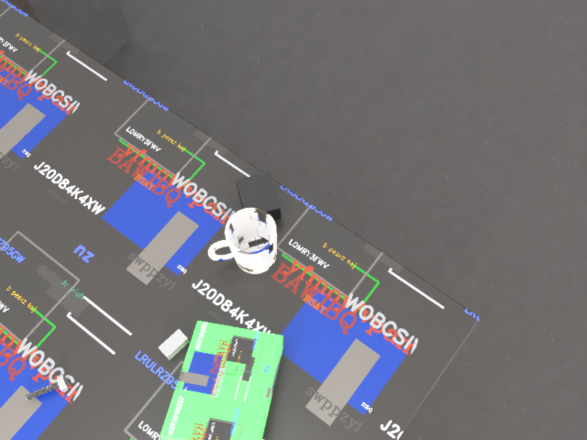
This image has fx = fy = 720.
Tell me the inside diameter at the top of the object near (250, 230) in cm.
7.0 cm
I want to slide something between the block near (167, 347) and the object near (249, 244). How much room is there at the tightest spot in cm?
12.2 cm
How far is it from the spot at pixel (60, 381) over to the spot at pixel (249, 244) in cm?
36.6 cm
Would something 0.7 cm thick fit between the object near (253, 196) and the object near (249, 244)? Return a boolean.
true
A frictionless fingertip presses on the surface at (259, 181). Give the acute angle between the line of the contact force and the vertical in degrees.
0°
